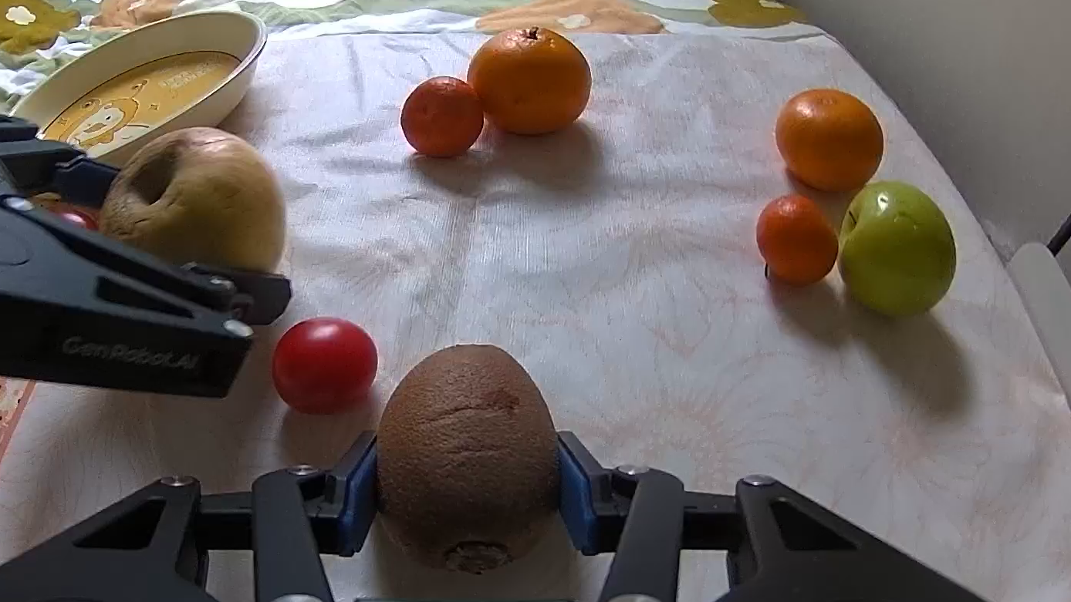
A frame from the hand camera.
- For moving the green apple to the brown kiwi, state the direction in the image: up or down.
- down
- Which side of the image would the cherry tomato at pixel (323, 364) move toward on its way to the large orange at pixel (530, 78), the left or the right?
- right
- Compared with 5 centimeters, is the small mandarin narrower? Answer yes or no.
- yes
